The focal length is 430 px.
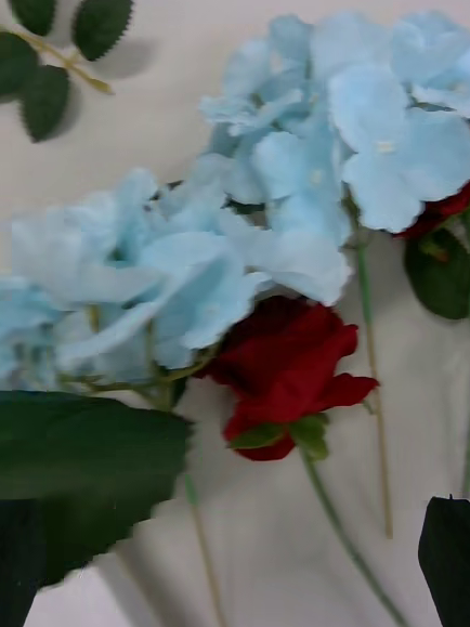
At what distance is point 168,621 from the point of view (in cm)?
23.9

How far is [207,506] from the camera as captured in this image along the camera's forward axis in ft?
0.811

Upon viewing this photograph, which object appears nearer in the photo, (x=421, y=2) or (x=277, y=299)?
(x=277, y=299)

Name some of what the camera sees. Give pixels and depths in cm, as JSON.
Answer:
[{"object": "rose", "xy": [286, 371], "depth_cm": 20.0}]

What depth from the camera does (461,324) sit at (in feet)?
0.930

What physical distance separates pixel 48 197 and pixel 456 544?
0.248 meters

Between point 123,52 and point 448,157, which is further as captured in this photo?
point 123,52

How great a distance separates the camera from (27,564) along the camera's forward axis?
0.093 metres

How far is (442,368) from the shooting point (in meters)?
0.278

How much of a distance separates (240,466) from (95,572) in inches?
3.79

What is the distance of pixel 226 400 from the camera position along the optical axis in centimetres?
25.3

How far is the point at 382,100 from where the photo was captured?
17.5 centimetres

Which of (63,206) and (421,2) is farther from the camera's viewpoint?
(421,2)

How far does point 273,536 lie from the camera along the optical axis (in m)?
0.252

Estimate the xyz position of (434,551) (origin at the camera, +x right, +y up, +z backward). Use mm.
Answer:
(45, -54, -97)

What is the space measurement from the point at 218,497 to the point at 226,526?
0.058ft

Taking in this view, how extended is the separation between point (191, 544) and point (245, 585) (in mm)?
40

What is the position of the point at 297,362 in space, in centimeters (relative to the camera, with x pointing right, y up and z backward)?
(2.9, -2.3, -20.2)
